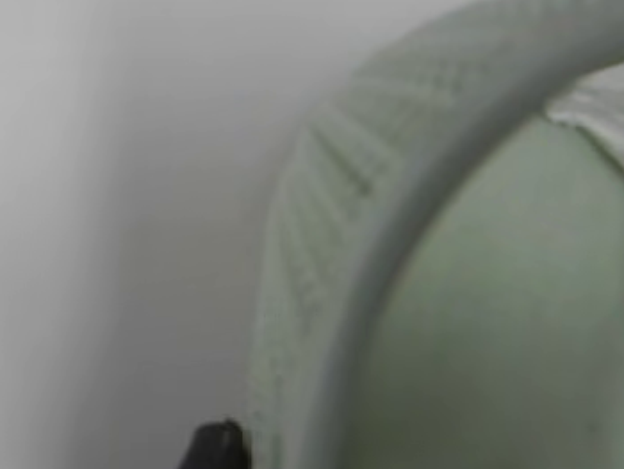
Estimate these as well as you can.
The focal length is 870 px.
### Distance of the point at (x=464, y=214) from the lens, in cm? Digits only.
19.4

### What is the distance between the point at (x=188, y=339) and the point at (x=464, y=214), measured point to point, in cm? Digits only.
7.3

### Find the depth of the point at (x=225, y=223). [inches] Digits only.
8.2

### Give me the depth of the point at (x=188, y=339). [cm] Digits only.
21.4

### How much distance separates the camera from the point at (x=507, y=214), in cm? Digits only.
19.6

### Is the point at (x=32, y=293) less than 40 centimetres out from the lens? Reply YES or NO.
YES

